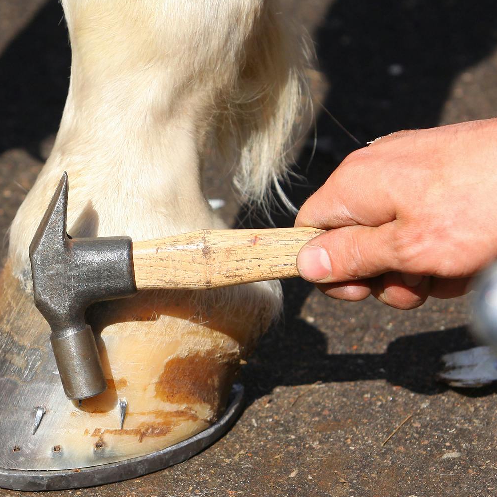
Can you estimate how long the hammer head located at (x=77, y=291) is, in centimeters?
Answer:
10.5 centimeters
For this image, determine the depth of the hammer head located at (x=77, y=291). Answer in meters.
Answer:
0.716 meters
